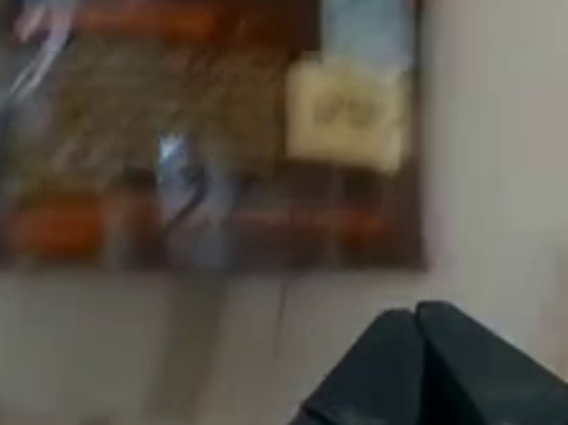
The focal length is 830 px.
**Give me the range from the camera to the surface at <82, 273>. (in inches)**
5.5

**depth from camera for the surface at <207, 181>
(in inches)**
5.4

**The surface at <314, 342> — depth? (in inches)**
5.9

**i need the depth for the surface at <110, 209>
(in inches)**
5.3

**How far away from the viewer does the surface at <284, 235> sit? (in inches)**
5.6

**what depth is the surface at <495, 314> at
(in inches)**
6.2

